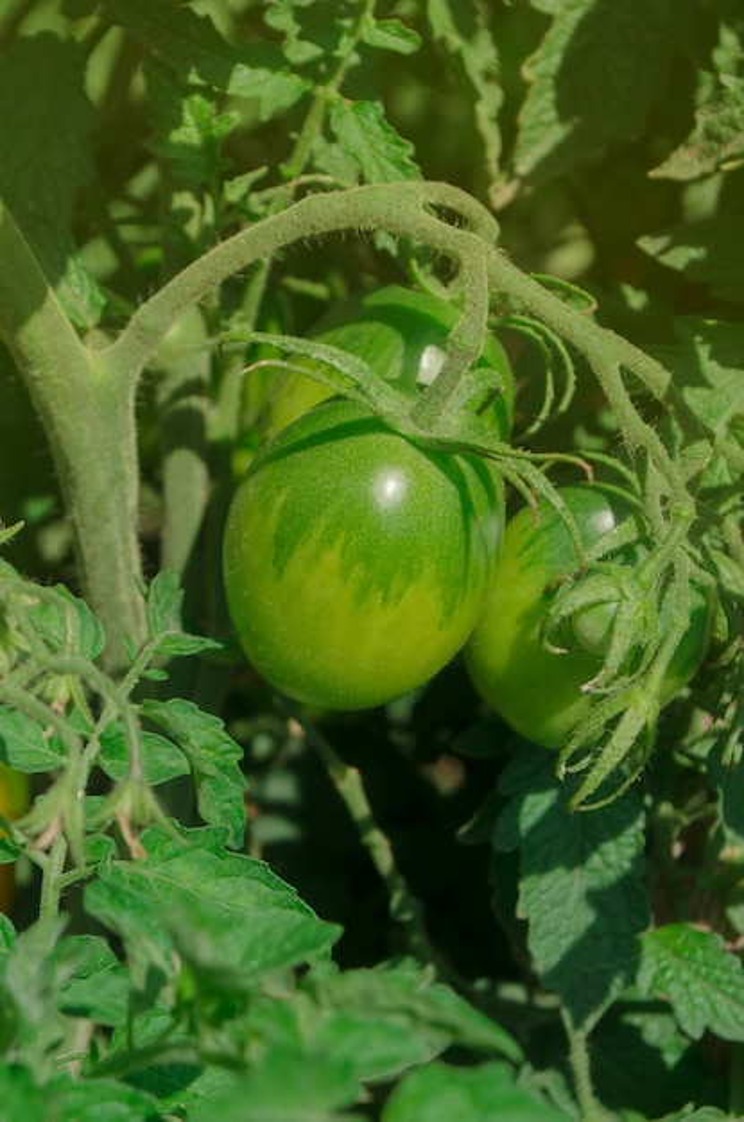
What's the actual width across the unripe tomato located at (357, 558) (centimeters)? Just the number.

5.2

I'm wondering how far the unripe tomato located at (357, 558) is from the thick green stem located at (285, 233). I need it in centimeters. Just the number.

6.7

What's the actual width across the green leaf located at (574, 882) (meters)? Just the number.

0.027

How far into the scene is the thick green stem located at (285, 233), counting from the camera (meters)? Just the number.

0.459

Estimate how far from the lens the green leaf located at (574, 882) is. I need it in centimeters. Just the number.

49.7

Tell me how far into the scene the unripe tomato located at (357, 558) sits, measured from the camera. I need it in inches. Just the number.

17.6

